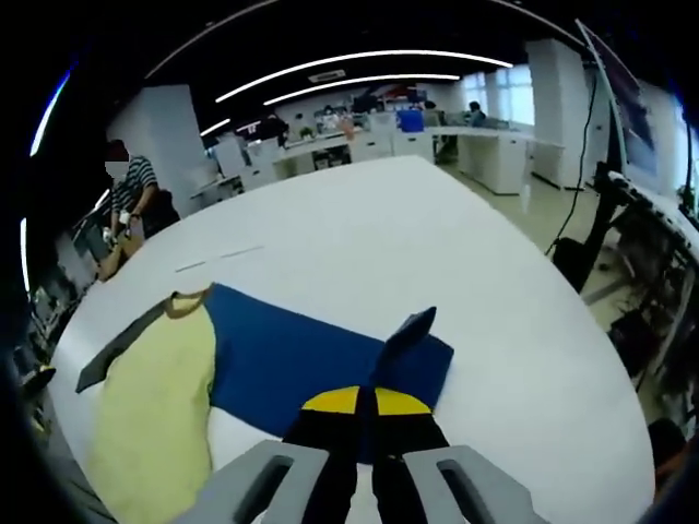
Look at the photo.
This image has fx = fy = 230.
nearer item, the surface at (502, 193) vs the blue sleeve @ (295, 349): The blue sleeve @ (295, 349)
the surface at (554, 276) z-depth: 231 mm
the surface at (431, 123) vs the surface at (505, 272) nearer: The surface at (505, 272)
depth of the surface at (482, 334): 200 mm
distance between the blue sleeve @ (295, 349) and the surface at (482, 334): 187 mm
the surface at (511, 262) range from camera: 268 mm
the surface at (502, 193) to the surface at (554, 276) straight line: 2695 mm
